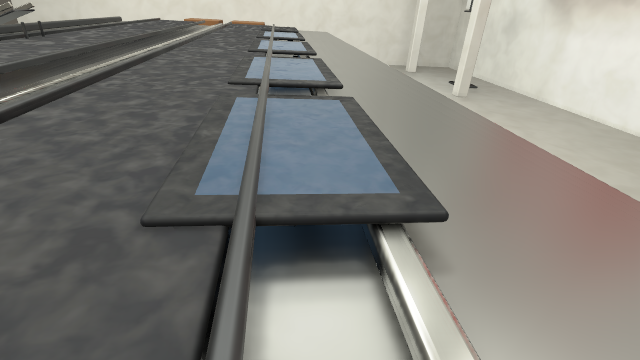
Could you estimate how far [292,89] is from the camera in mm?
1270

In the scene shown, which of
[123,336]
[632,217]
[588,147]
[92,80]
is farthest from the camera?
[588,147]

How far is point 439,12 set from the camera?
7.606 meters

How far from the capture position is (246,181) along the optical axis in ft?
1.485

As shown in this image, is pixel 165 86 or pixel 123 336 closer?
pixel 123 336

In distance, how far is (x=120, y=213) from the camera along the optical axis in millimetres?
404

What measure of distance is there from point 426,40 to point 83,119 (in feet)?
27.509

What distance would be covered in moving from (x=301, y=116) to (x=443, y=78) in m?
6.750

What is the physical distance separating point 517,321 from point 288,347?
0.242m

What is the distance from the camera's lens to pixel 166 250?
35.0cm

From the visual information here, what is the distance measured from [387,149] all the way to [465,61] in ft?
16.850

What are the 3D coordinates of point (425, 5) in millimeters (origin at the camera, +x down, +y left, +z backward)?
(-3451, -2086, -6592)

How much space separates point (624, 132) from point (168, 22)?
5.446m

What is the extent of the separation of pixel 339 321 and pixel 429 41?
8664 mm

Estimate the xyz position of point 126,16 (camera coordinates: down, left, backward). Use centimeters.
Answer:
(-340.7, 403.3, -694.7)

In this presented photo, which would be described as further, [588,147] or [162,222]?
[588,147]

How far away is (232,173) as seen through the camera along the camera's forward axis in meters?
0.489

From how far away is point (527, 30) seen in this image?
220.74 inches

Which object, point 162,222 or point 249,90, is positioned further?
point 249,90

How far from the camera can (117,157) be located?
1.782 ft

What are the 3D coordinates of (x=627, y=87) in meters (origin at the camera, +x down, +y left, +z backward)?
(-1.113, -3.700, -4.010)

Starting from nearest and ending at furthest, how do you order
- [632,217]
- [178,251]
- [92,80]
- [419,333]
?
[419,333], [178,251], [632,217], [92,80]

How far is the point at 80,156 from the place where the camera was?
1.768 feet
